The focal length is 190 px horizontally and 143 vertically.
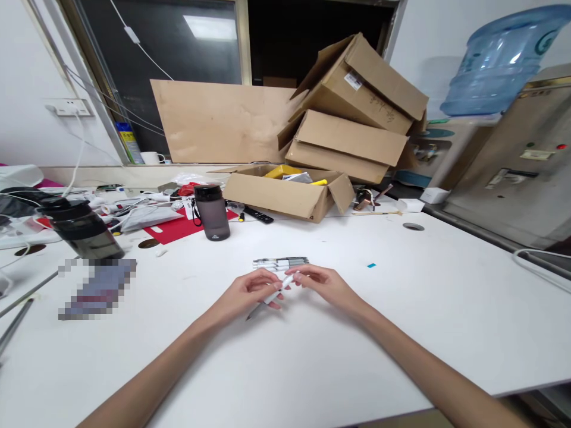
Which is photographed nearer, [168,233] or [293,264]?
[293,264]

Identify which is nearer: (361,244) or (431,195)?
(361,244)

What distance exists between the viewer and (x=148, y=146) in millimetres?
1070

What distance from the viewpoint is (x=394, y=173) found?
3.785 ft

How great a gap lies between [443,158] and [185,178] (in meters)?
1.274

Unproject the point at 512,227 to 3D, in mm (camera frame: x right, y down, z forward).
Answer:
(719, 57, 612)

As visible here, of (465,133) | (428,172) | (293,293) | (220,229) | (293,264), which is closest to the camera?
(293,293)

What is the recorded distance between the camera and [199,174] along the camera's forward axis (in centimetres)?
100.2

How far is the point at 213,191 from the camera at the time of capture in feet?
1.635

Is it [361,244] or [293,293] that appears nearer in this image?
[293,293]

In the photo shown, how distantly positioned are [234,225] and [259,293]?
0.403 m

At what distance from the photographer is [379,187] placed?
1133 mm

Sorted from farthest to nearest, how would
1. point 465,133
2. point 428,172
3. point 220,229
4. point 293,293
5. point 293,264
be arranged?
point 428,172
point 465,133
point 220,229
point 293,264
point 293,293

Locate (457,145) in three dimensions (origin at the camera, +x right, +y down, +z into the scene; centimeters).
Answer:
(74.7, -39.6, 82.6)

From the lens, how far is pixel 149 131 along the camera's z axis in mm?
1024

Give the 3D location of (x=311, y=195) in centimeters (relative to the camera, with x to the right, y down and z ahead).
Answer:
(8.3, -8.1, 60.1)

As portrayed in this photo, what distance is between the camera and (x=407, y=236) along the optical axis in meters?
0.634

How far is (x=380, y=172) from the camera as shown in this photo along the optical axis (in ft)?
2.726

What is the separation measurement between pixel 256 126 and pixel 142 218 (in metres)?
0.863

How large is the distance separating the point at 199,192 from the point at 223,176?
0.656 meters

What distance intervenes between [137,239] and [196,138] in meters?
0.819

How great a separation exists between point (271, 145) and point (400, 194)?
0.809 m

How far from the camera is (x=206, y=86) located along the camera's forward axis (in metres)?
0.920
